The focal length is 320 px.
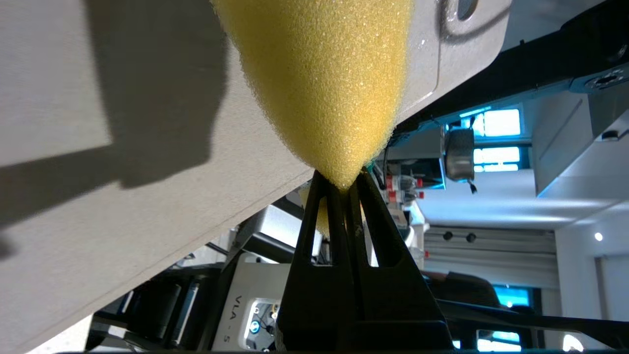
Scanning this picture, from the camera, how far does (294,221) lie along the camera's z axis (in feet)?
1.84

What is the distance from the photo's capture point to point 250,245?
0.51 meters

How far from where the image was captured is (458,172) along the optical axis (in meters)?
1.46
